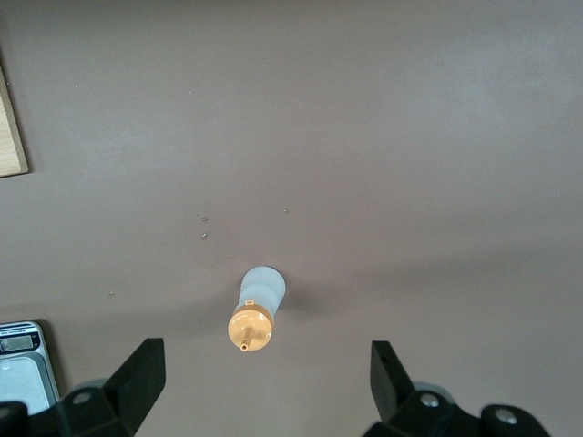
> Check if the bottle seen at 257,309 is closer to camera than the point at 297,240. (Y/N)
Y
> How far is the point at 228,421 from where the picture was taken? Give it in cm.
Approximately 61.9 cm
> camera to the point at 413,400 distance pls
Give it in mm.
Approximately 106 mm
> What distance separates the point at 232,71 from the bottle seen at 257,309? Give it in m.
Approximately 0.351 m
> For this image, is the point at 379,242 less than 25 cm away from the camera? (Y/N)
N
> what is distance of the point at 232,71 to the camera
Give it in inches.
Approximately 20.8 in
